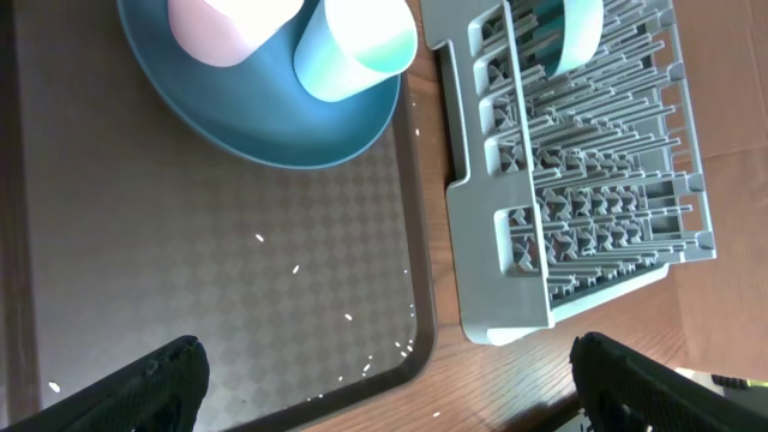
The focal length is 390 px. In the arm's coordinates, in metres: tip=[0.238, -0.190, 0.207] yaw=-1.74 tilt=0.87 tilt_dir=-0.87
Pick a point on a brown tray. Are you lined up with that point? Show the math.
Brown tray: at (161, 233)
Where the gripper would land if lowered vertically: (193, 306)
Error right in the picture ≈ -0.023 m
Error up in the picture ≈ 0.048 m
Picture right, in the arm's axes = (cos(yaw), sin(yaw)) = (cos(-1.74), sin(-1.74)) = (-0.168, -0.986)
Picture up, in the arm's axes = (-sin(yaw), cos(yaw)) = (0.986, -0.168)
Move = error right × picture right + error up × picture up = -0.023 × (-0.168, -0.986) + 0.048 × (0.986, -0.168) = (0.051, 0.015) m
New position = tip + move = (0.238, -0.190) + (0.051, 0.015) = (0.289, -0.175) m
Length of the move = √(0.051² + 0.015²) = 0.053 m
Lined up (within 0.02 m)? 0.053 ≥ 0.02, so no
